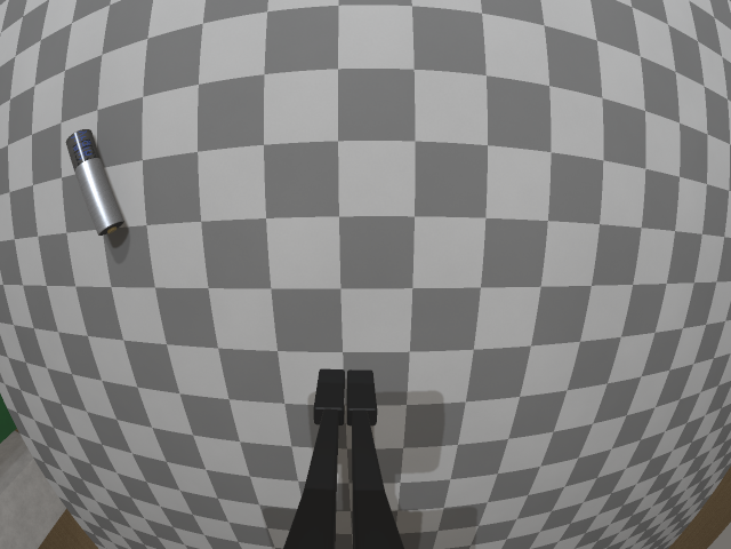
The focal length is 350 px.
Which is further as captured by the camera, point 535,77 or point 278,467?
point 278,467

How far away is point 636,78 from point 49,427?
44.6 cm

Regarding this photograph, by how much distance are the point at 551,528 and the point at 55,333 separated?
382 millimetres

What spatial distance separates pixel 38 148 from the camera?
0.397 feet

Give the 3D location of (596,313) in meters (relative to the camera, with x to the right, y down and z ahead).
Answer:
(0.115, 0.020, 0.145)

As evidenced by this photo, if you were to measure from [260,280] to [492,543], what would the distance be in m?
0.256

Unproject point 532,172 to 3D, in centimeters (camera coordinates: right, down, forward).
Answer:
(6.9, -4.2, 12.8)

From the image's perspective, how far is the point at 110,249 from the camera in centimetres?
13.7

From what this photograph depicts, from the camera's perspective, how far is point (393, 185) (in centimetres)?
13.0

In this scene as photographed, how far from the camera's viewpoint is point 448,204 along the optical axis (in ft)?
0.433

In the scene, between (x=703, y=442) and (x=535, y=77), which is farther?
(x=703, y=442)

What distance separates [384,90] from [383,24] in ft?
0.096

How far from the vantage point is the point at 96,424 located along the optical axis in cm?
16.9

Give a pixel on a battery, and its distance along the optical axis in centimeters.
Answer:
[94,182], 11.6 centimeters

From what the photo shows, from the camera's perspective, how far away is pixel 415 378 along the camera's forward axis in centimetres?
15.3

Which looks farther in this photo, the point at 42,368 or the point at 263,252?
the point at 42,368

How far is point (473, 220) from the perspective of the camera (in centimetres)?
13.4

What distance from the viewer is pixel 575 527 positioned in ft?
0.656
